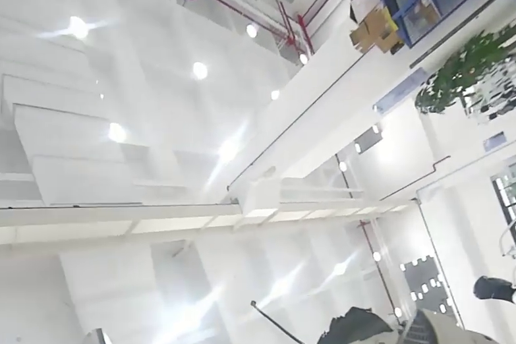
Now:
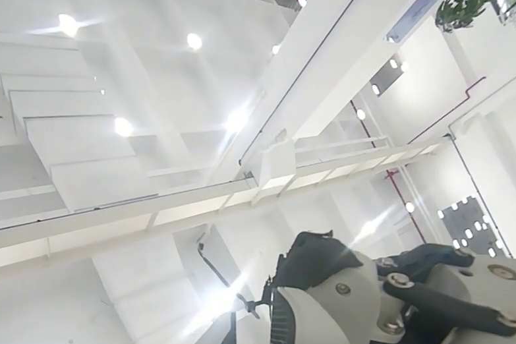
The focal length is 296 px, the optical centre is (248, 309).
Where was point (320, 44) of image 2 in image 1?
[315, 100]
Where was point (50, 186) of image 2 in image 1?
[28, 175]
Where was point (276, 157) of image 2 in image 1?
[262, 190]
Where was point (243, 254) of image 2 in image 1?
[216, 275]
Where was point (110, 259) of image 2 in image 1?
[79, 259]
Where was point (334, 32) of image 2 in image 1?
[328, 93]
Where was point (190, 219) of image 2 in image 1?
[170, 233]
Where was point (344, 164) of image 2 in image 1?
[324, 207]
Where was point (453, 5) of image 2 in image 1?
[430, 93]
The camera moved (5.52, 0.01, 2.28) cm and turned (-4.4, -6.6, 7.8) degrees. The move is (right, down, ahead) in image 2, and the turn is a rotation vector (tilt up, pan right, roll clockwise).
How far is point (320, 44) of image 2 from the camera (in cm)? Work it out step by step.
Same point in image 1: (315, 100)
Lens distortion: small
Corrected for the turn = (315, 100) rotated by (4.4, 6.6, -7.8) degrees = (324, 47)
Parallax in x = 324 - 320 = 4 px, too small to triangulate
Depth: about 438.2 cm
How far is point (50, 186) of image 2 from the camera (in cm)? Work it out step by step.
Same point in image 1: (28, 175)
Lens distortion: small
Corrected for the turn = (28, 175) rotated by (4.4, 6.6, -7.8) degrees = (54, 186)
Parallax in x = 54 - 50 = 4 px, too small to triangulate
Depth: about 498.8 cm
